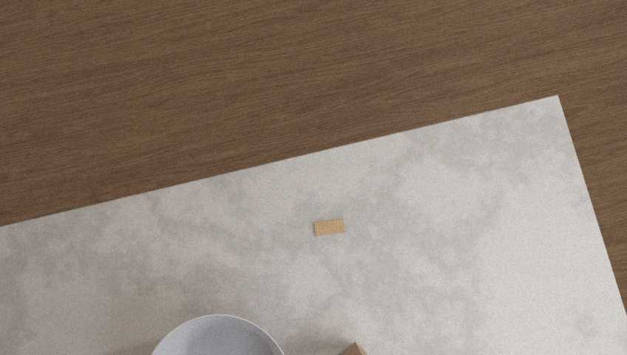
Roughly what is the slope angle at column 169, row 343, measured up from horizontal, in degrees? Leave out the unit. 79
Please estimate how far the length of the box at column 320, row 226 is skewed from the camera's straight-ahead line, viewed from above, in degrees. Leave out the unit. 82
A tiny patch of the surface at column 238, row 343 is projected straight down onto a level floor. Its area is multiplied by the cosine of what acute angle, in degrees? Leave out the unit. 0
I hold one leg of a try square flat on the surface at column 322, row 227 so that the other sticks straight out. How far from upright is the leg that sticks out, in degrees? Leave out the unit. 0
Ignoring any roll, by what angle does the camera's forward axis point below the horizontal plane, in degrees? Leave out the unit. 82
